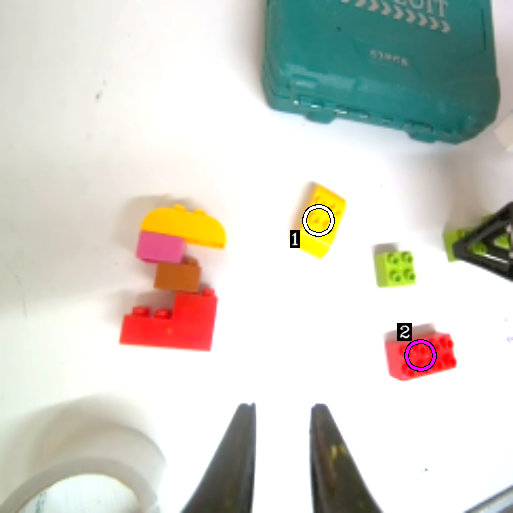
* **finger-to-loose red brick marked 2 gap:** 22 centimetres.
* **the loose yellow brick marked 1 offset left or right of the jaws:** Right by 3 centimetres.
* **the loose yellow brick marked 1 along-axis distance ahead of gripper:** 18 centimetres.
